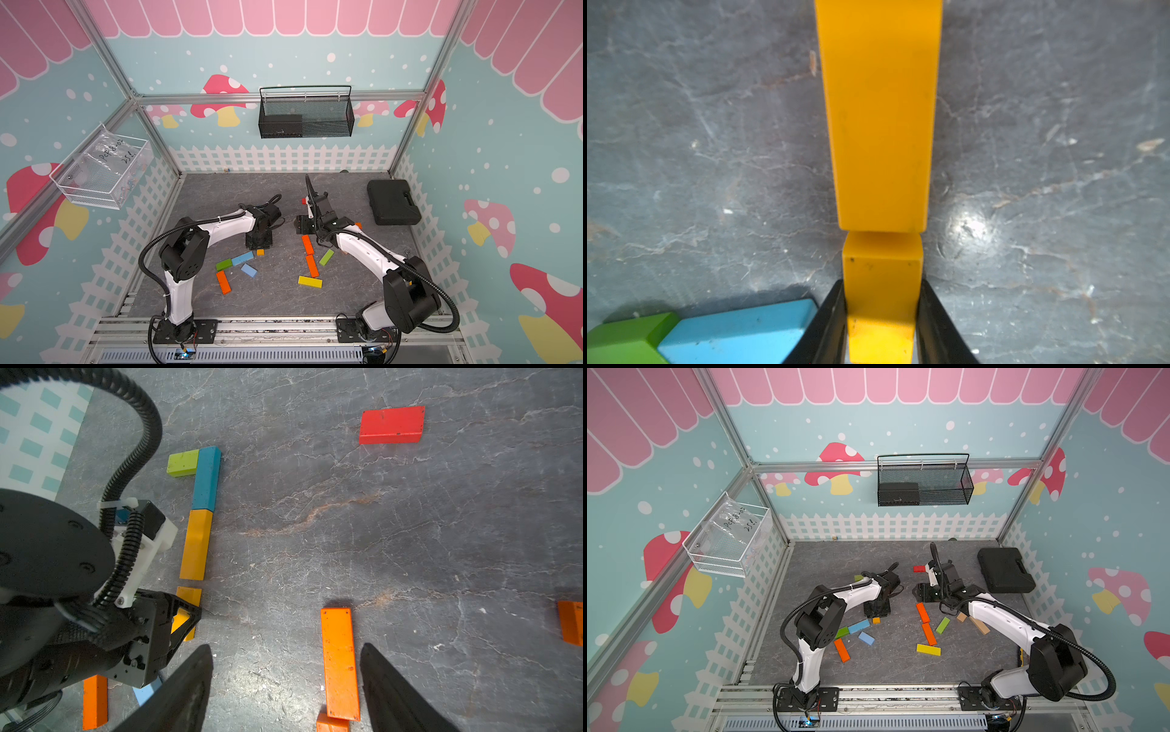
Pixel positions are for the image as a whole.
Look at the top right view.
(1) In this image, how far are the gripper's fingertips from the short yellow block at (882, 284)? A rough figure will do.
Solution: 2 centimeters.
